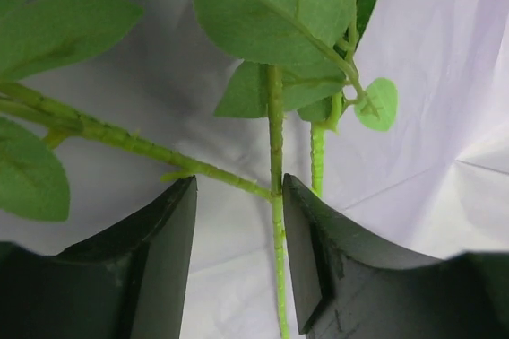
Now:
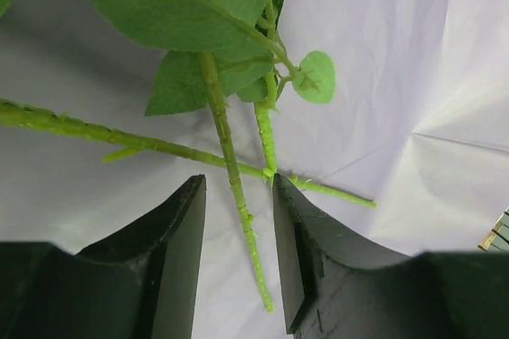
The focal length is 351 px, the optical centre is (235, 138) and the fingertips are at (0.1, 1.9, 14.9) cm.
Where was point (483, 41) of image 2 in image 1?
out of view
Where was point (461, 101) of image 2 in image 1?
out of view
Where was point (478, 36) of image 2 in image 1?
out of view
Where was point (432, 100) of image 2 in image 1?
[479, 128]
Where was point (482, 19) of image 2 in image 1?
out of view
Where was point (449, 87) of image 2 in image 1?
[497, 116]
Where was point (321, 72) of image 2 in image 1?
[384, 99]
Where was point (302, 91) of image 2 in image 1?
[362, 116]
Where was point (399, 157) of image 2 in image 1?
[440, 184]
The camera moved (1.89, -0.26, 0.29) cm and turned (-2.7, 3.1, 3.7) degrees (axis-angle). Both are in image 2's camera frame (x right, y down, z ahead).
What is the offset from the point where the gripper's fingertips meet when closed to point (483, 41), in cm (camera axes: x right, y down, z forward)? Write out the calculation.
In image 1: out of view, so can't triangulate
Depth by eye ≈ 28.1 cm
Right of the camera ≈ 20.1 cm
Down from the camera ≈ -7.9 cm
From the fingertips = (right, down, depth) − fingertips = (20.1, -7.9, 28.1) − (0.1, 1.9, 14.9) = (20.0, -9.8, 13.2) cm
Between the fingers? no
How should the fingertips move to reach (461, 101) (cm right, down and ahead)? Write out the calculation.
In image 1: out of view, so can't triangulate
Depth by eye ≈ 31.0 cm
Right of the camera ≈ 20.2 cm
Down from the camera ≈ -3.3 cm
From the fingertips = (right, down, depth) − fingertips = (20.2, -3.3, 31.0) − (0.1, 1.9, 14.9) = (20.1, -5.2, 16.1) cm
Between the fingers? no
